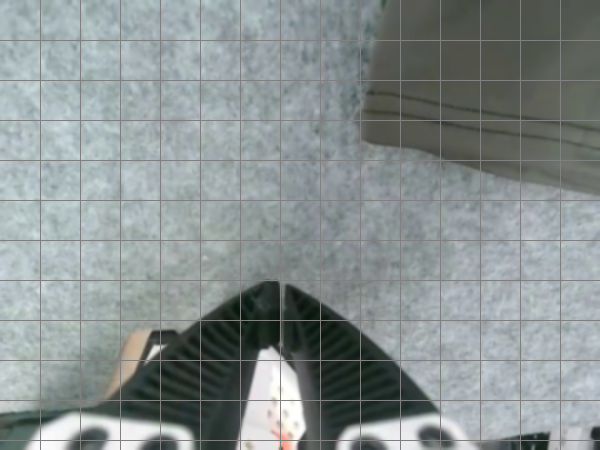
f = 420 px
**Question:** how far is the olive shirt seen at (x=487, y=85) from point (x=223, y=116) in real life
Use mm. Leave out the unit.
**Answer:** 114

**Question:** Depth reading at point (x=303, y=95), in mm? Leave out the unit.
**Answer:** 194

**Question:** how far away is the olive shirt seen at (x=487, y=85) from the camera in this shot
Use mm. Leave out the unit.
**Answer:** 167

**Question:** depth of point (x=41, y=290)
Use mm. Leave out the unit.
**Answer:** 231

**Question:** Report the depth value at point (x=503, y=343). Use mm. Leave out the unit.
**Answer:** 245

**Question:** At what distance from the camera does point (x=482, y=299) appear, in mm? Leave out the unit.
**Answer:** 234

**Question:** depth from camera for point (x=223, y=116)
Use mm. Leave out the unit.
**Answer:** 197

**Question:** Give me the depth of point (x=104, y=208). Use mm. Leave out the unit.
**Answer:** 214

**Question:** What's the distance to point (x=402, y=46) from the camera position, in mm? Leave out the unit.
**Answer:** 159

